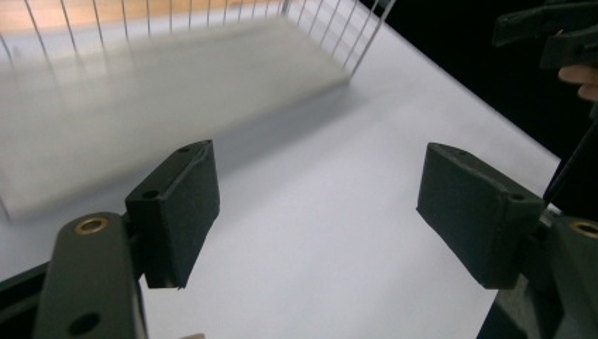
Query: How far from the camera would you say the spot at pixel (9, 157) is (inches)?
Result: 8.7 in
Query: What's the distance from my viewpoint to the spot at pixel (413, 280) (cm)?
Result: 29.0 cm
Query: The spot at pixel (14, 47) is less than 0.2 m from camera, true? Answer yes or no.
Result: No
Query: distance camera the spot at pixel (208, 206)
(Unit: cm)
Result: 9.8 cm
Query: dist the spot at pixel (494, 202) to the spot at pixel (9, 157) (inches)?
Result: 11.8 in
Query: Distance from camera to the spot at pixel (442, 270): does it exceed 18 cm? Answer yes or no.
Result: Yes
